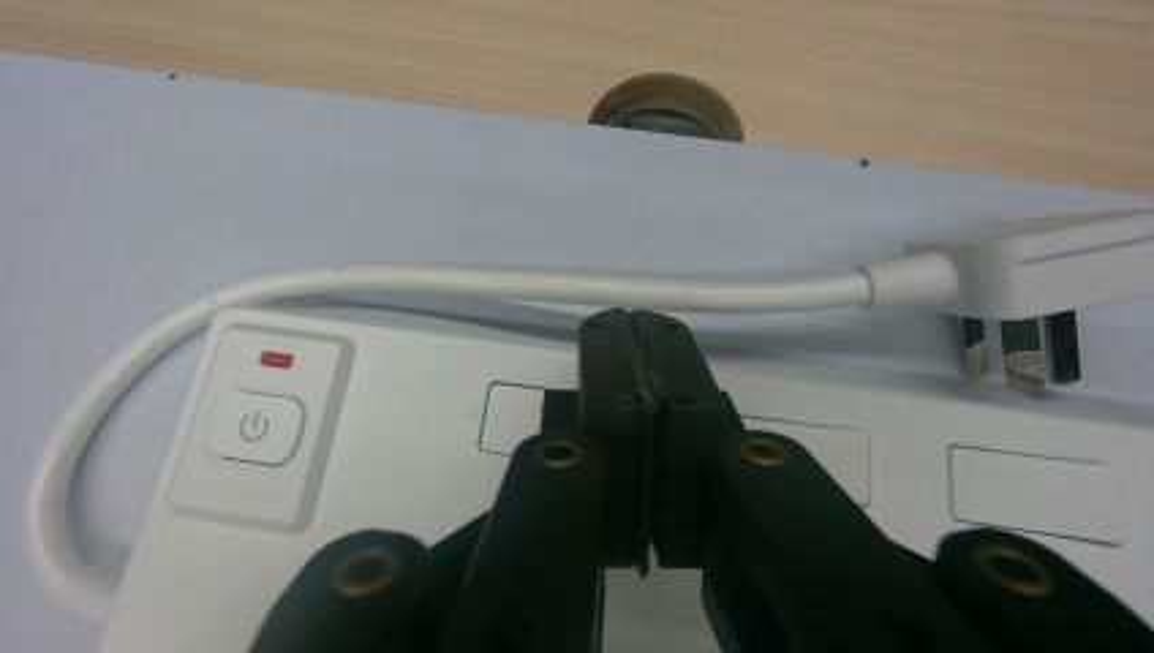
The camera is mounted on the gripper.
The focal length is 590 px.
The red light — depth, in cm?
Approx. 11.8 centimeters.

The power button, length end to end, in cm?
Approx. 1.8 centimeters.

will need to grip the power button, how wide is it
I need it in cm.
Approx. 1.2 centimeters.

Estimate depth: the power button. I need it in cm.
Approx. 11.4 centimeters.

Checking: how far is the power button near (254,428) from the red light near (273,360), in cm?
Approx. 1.4 centimeters.

